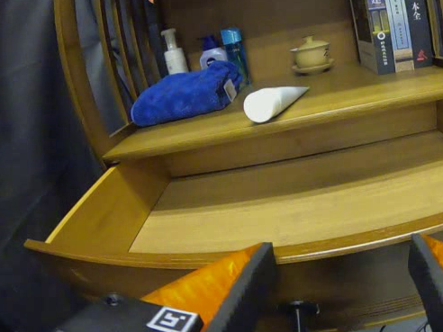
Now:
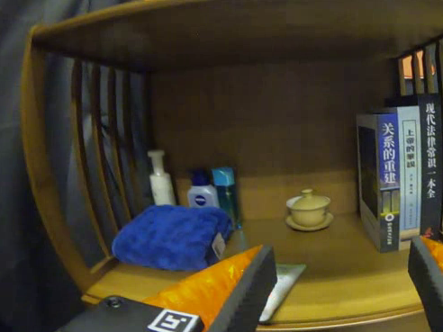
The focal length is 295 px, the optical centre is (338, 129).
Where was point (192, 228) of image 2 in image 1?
[204, 75]
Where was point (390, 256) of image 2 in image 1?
[387, 76]
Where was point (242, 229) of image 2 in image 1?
[252, 85]
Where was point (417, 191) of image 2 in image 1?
[403, 11]
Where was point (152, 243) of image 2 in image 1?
[168, 94]
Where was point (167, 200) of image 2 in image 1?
[181, 69]
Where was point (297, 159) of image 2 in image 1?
[297, 18]
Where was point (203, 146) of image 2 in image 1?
[210, 20]
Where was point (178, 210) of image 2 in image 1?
[191, 73]
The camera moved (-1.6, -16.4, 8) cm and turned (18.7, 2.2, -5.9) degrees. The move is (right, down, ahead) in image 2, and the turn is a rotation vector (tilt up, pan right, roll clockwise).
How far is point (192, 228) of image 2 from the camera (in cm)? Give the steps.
Match in image 1: (204, 75)
Lens distortion: too large to triangulate
Depth: about 42.6 cm
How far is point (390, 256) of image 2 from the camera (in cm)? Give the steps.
Match in image 1: (387, 76)
Lens distortion: too large to triangulate
Depth: about 42.7 cm
